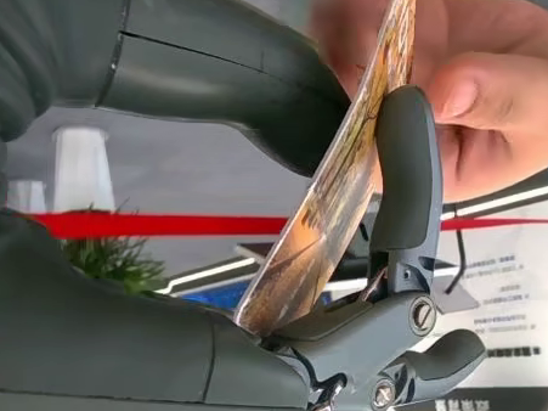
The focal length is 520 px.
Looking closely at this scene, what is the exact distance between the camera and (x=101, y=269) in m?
2.523

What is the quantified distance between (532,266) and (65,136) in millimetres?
3739

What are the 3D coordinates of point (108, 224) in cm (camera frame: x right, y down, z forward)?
(-31.6, 3.7, 109.6)

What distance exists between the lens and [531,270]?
14.137ft

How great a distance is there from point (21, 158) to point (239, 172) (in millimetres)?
1242

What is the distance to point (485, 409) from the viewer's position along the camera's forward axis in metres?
4.489

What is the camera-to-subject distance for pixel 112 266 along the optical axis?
254.8 cm

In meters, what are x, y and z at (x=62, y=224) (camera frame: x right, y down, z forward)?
(-0.384, 0.035, 1.051)

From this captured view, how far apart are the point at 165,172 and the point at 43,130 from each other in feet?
2.937

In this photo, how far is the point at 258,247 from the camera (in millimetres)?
1203

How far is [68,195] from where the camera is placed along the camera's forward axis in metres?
2.590

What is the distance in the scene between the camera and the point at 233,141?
3.037 metres

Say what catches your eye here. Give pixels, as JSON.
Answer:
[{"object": "card", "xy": [344, 153]}]

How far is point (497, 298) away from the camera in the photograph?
4.509 m
